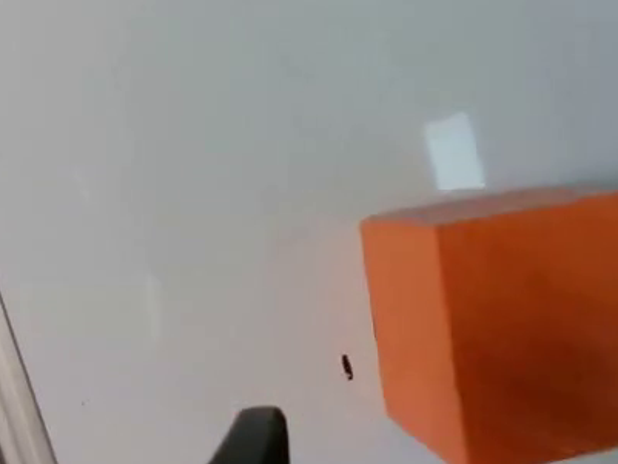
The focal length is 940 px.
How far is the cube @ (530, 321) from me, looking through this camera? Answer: 18.0 centimeters
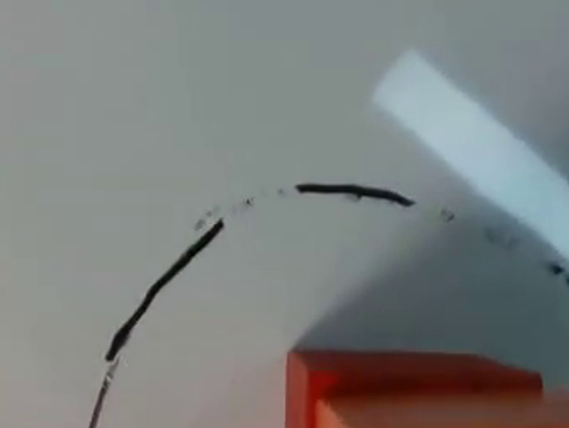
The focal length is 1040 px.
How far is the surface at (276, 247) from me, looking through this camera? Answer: 26.6 centimeters
